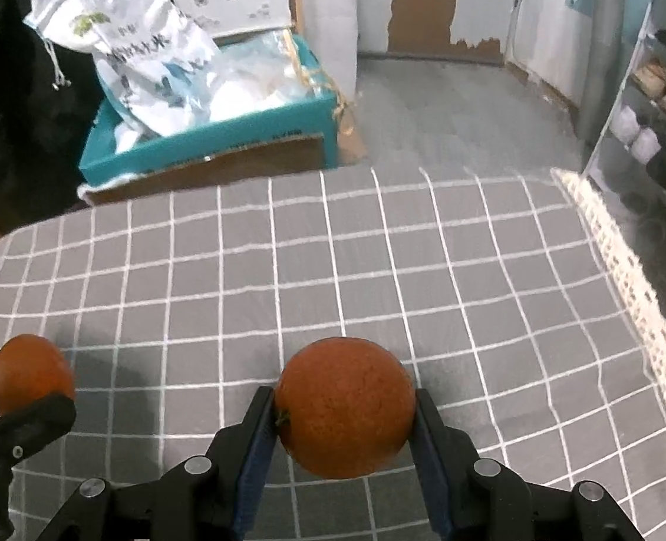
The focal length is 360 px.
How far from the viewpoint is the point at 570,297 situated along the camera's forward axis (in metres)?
0.220

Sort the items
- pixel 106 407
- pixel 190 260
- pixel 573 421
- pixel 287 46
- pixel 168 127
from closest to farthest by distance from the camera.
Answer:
pixel 573 421, pixel 106 407, pixel 190 260, pixel 287 46, pixel 168 127

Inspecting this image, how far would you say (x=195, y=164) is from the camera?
432 mm

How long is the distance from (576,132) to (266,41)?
1241 millimetres

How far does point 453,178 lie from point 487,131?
95.3 centimetres

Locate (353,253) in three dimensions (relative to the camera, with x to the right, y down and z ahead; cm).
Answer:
(1.4, -1.2, 25.7)

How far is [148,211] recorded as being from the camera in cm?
26.9

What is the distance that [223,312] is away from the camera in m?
0.239

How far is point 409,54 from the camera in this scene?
140.5 cm

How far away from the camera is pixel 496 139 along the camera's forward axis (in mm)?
1015

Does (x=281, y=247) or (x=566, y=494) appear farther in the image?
(x=281, y=247)

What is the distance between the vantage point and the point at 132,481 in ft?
0.561

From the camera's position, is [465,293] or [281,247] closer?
[465,293]

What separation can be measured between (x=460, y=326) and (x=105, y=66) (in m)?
0.540

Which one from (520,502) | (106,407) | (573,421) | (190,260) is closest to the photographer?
(520,502)

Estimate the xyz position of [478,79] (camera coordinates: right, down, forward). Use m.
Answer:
(0.603, -0.826, 1.308)

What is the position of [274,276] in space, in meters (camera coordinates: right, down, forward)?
(-0.040, 0.004, 0.251)

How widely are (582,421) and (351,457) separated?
6.95 inches

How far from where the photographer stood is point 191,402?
20.4 cm

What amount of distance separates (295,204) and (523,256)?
0.576 feet

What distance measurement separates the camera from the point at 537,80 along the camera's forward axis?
1291mm

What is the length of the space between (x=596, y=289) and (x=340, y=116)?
14.56 inches

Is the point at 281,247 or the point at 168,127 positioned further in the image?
the point at 168,127
